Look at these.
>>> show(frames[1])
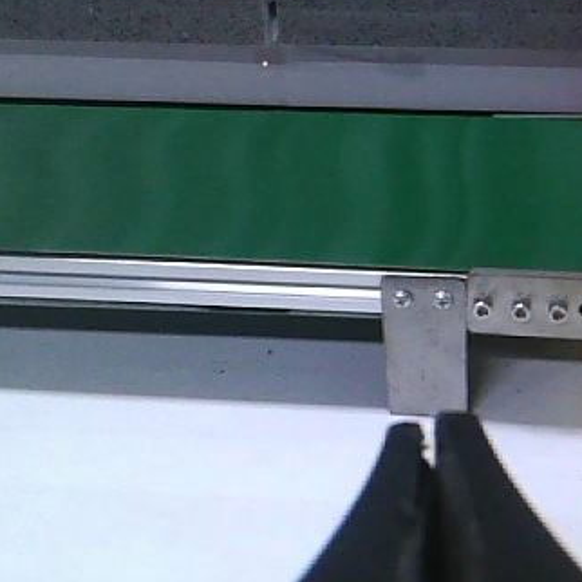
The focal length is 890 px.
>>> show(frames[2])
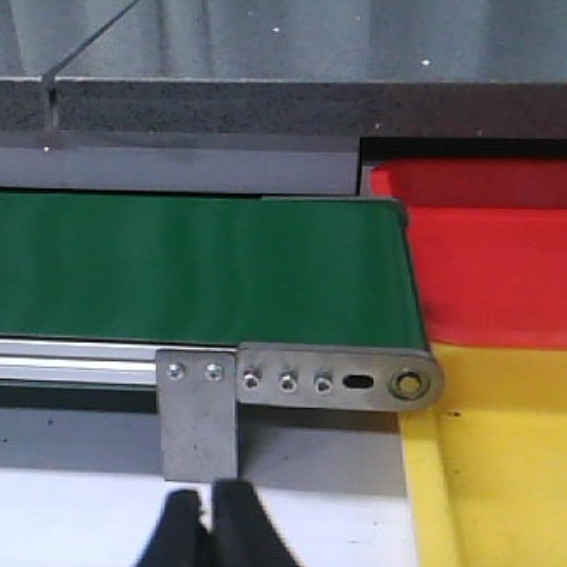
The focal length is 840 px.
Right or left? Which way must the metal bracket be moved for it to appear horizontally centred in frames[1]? left
